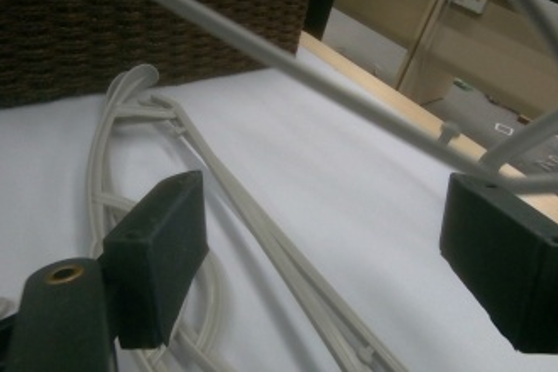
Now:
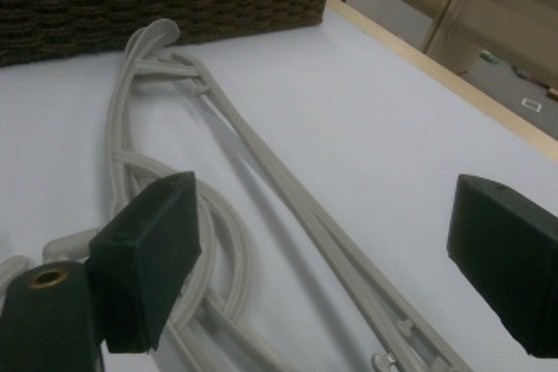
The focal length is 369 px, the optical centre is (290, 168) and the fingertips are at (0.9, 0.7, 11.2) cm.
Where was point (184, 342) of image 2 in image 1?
out of view
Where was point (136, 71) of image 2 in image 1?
[116, 115]
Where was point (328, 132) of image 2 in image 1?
[300, 168]
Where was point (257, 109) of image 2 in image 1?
[232, 148]
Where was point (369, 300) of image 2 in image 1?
[333, 329]
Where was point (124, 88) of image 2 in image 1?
[105, 131]
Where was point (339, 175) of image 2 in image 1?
[308, 209]
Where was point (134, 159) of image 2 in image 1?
[113, 201]
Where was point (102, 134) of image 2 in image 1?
[82, 176]
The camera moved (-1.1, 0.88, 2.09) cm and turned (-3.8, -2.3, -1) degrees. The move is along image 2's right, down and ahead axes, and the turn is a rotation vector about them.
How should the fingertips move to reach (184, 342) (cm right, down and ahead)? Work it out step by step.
Same point in image 1: out of view, so can't triangulate
Estimated depth ~ 17.5 cm
Right of the camera = (x - centre x) * depth / focal length = (184 - 290) * 17.5 / 369 = -5.0 cm
Down from the camera = (y - centre y) * depth / focal length = (342 - 168) * 17.5 / 369 = 8.3 cm
From the fingertips = (right, down, depth) - fingertips = (-5.0, 8.3, 17.5) - (0.9, 0.7, 11.2) = (-5.9, 7.6, 6.3) cm
Between the fingers? no
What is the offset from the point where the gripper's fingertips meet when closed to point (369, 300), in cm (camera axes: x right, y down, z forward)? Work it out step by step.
Same point in image 1: (333, 329)
Lens distortion: small
Without the rotation = (333, 329) rotated by (3.8, 2.3, 1) degrees = (344, 302)
Shift in x = 344 - 369 = -25 px
Pixels from centre = 344 - 290 = 54 px
Depth = (focal length * move right - pixels from centre * move ahead) / shift = (369 * (-1.1) - 54 * 2.09) / (-25) = (-405.9 - 112.86) / (-25) = -518.76 / (-25) = 20.8 cm
Right of the camera = (x - centre x) * depth / focal length = (369 - 290) * 20.8 / 369 = 4.5 cm
Down from the camera = (y - centre y) * depth / focal length = (300 - 168) * 20.8 / 369 = 7.4 cm
From the fingertips = (right, down, depth) - fingertips = (4.5, 7.4, 20.8) - (0.9, 0.7, 11.2) = (3.6, 6.7, 9.6) cm
Between the fingers? no
